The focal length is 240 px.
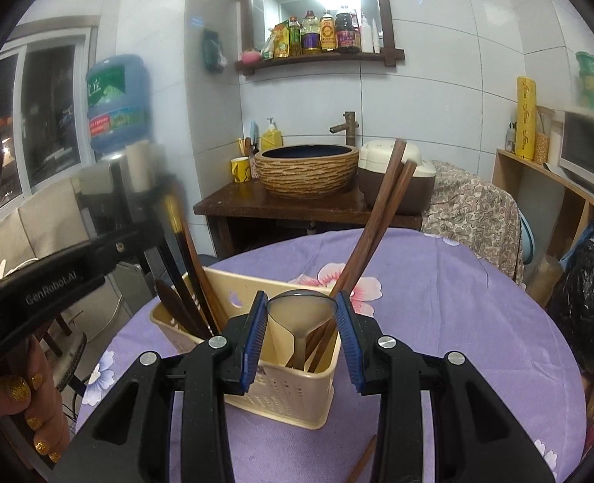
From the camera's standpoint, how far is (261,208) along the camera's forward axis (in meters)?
0.75

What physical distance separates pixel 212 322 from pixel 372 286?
0.27 meters

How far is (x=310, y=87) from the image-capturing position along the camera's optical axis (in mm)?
907

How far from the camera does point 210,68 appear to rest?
718mm

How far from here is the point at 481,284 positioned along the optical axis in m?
0.33

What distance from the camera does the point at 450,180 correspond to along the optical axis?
64.0cm

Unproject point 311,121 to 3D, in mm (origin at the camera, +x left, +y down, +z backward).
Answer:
(-64, -550, -990)

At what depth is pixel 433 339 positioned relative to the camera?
0.27m

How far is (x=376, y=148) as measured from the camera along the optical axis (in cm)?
57.2

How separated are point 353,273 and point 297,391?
88 mm

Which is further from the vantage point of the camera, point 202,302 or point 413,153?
point 413,153

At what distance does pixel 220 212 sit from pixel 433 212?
70.2 centimetres

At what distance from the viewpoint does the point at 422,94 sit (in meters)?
0.78

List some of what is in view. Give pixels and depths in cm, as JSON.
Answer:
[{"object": "wash stand", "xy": [302, 204], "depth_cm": 73.4}, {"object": "basin", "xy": [308, 169], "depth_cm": 68.3}, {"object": "spoon", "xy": [302, 308], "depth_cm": 11.9}]

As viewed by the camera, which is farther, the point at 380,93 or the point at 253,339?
the point at 380,93

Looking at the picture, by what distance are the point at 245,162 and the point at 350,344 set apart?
1.03m

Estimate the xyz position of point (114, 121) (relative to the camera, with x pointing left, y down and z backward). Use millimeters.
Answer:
(657, -422, -575)
